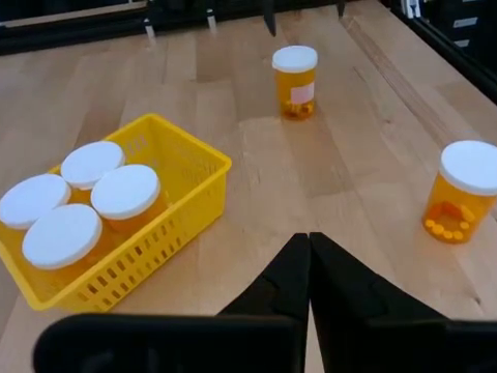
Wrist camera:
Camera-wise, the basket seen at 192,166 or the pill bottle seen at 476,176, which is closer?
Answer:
The pill bottle
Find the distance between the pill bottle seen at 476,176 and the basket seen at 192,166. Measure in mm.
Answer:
212 mm
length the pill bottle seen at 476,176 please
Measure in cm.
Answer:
7.4 cm
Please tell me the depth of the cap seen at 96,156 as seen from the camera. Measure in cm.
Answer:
24.3 cm
